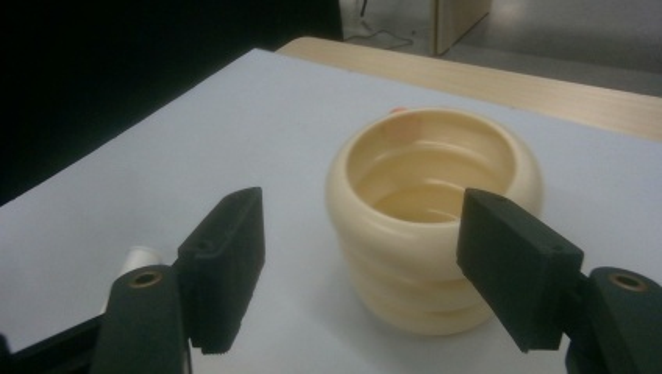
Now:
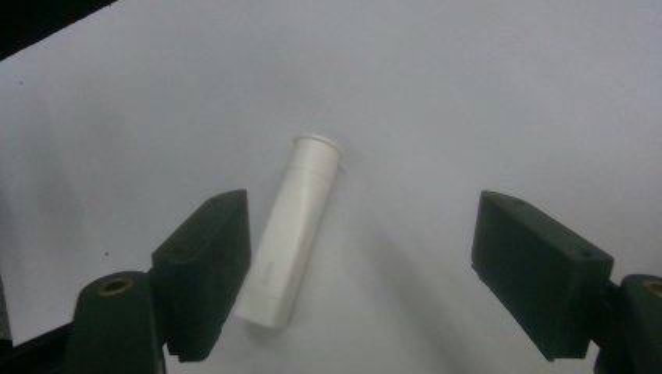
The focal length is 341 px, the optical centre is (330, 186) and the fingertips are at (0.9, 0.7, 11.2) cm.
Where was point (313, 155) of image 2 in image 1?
[136, 258]
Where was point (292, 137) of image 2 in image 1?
[126, 250]
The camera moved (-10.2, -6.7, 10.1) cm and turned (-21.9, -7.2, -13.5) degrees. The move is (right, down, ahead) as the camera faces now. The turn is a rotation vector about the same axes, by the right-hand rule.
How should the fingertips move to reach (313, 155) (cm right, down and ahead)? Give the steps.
In image 1: (136, 258)
Lens distortion: small
Without the rotation = (136, 258) rotated by (21.9, 7.2, 13.5) degrees = (191, 86)
Disparity in x = 191 - 313 = -122 px
Pixels from centre = 191 - 330 = -139 px
Depth = (focal length · move right - pixels from centre · move ahead) / disparity = (341 · (-10.2) - (-139) · 10.1) / (-122) = (-3478.2 - (-1403.9)) / (-122) = -2074.3 / (-122) = 17.0 cm
Right of the camera = (x - centre x) · depth / focal length = (313 - 330) · 17.0 / 341 = -0.8 cm
Down from the camera = (y - centre y) · depth / focal length = (155 - 186) · 17.0 / 341 = -1.5 cm
From the fingertips = (right, down, depth) - fingertips = (-0.8, -1.5, 17.0) - (0.9, 0.7, 11.2) = (-1.7, -2.2, 5.8) cm
Would closing now pinch that exact spot? no
